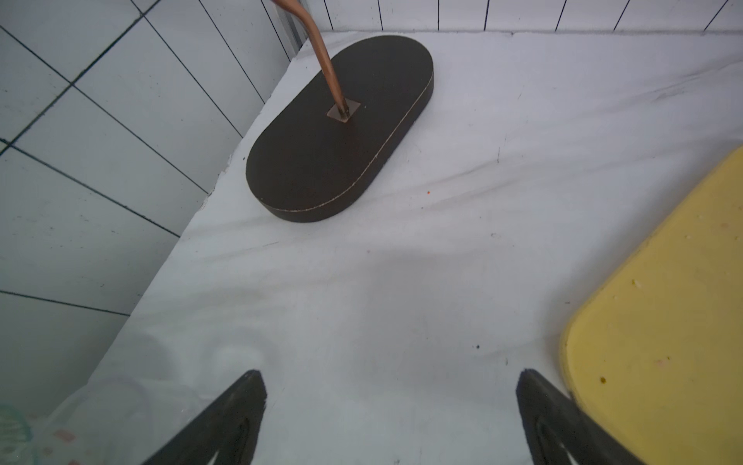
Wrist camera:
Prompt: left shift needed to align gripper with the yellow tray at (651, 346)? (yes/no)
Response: No.

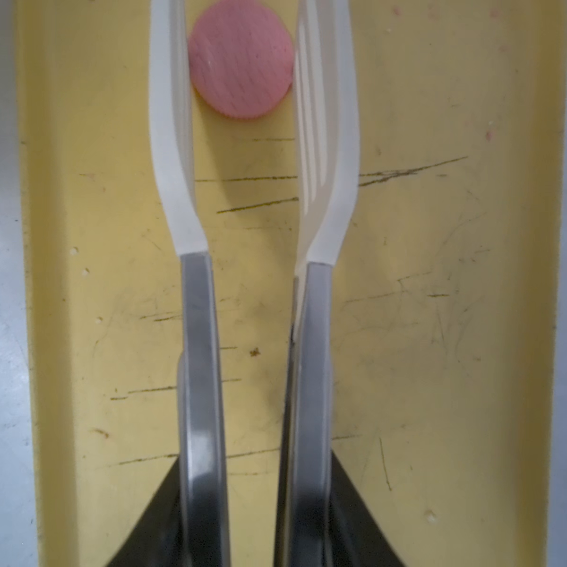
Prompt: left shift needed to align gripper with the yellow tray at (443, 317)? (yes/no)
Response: No.

